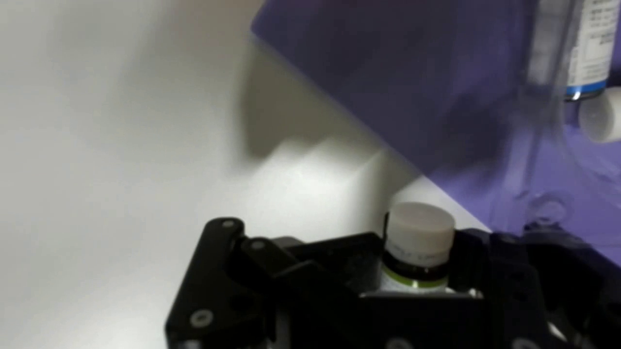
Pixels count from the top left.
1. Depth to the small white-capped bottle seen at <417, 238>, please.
12.6 centimeters
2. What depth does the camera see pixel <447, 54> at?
15.1 centimeters
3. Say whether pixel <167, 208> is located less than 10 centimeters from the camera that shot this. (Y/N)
N
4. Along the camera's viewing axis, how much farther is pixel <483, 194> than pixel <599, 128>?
3.5 centimeters
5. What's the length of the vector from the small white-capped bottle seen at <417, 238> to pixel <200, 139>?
10.7 centimeters
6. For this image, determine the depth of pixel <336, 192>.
18.0 centimeters
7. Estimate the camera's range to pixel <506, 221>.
18.7 centimeters
